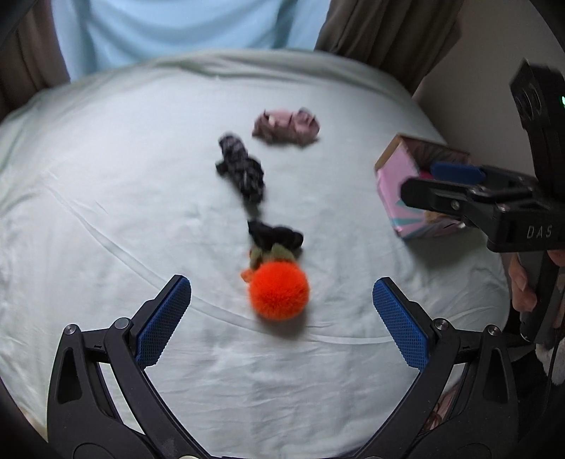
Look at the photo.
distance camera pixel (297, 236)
29.3 centimetres.

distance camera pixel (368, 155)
44.7 centimetres.

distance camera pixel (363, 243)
34.1 centimetres.

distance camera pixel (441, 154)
40.0 centimetres.

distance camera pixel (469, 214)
9.5 centimetres.

